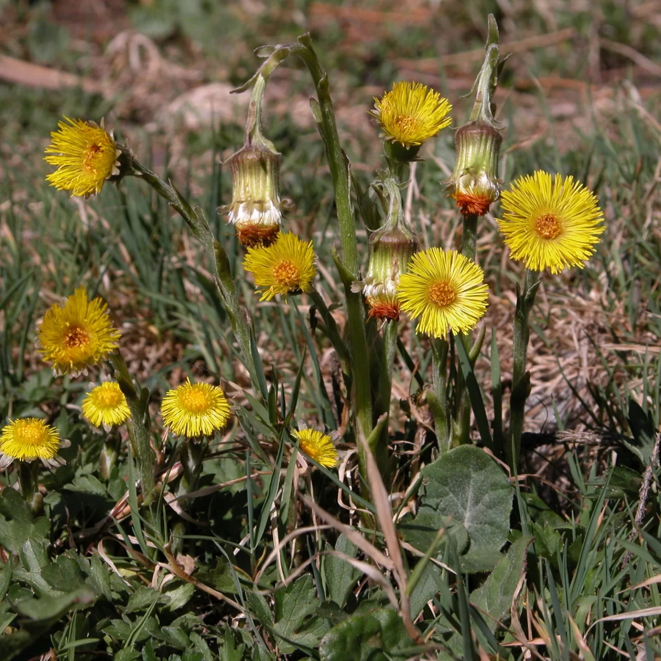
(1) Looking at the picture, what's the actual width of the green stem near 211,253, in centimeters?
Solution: Around 0.5 centimeters across.
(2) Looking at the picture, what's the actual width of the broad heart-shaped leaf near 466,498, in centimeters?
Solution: Around 3.2 centimeters across.
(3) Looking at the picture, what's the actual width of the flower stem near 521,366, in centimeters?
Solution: Around 0.4 centimeters across.
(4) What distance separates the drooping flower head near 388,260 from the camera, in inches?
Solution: Close to 12.6 inches.
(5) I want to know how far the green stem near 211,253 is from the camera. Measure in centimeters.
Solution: Around 33.0 centimeters.
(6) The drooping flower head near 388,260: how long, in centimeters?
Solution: I'd guess 3.8 centimeters.
